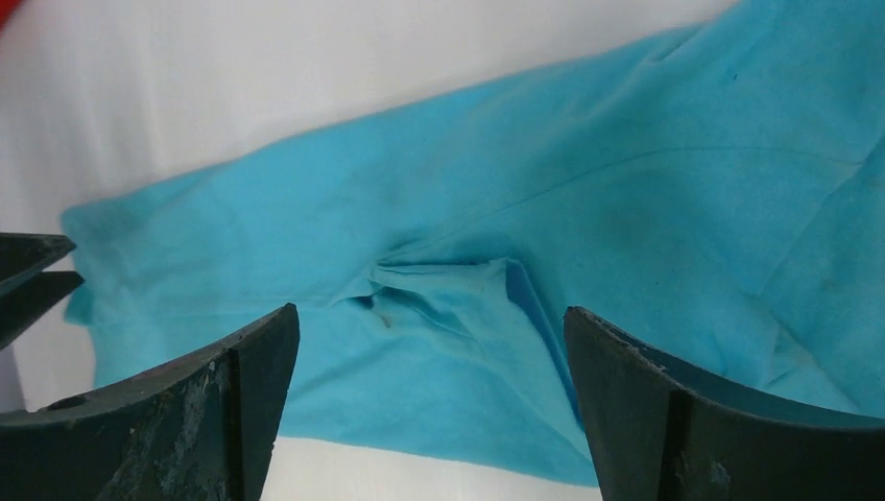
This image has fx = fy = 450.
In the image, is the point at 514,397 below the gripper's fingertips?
Yes.

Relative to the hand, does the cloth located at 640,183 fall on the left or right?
I'm going with right.

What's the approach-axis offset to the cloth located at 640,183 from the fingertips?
6.8 cm more.

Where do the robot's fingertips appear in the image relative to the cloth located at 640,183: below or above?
In the image, the robot's fingertips are below the cloth located at 640,183.

